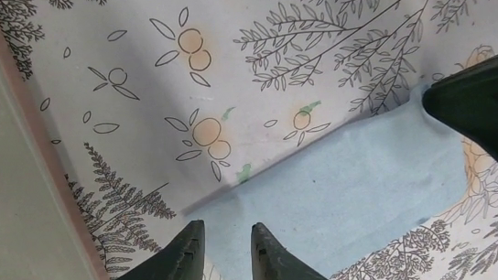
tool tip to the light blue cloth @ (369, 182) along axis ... 35 mm
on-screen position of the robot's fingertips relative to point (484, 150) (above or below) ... Below
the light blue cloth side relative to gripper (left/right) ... Right
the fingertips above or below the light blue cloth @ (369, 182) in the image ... Below
